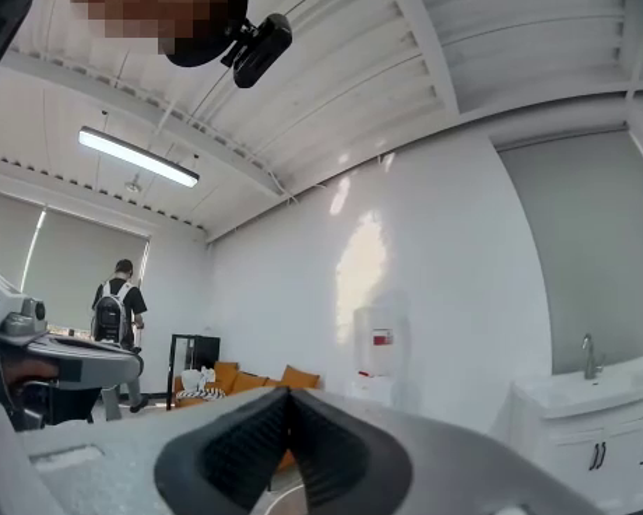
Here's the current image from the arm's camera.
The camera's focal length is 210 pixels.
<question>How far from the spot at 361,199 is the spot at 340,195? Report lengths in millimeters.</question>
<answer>Estimated: 258mm.</answer>
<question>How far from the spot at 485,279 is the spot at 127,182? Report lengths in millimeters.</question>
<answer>Estimated: 3278mm.</answer>
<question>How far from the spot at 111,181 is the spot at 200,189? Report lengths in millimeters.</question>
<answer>Estimated: 1278mm.</answer>
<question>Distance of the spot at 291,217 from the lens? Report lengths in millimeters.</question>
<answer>Somewhere near 2538mm.</answer>
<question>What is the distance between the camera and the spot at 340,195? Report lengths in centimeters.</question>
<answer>The depth is 220.9cm.</answer>
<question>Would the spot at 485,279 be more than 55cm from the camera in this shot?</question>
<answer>yes</answer>
